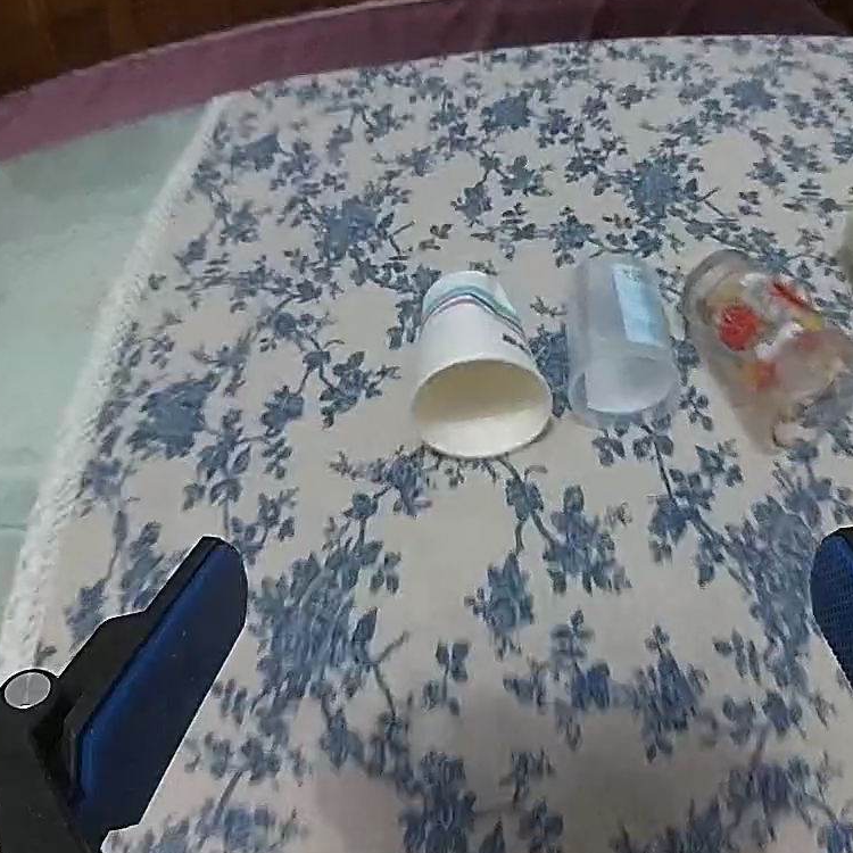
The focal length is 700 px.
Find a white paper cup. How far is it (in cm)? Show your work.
Pixel: (482, 397)
Endpoints: (432, 284), (502, 453)
Apparent span = sqrt((502 - 432)^2 + (453 - 284)^2) = 183 px
Real span: about 9.9 cm
Depth = focal length * real span / apparent span = 700 * 9.9 / 183 = 37.9 cm
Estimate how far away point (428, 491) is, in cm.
35.3
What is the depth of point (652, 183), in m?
0.52
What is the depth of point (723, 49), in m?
0.69
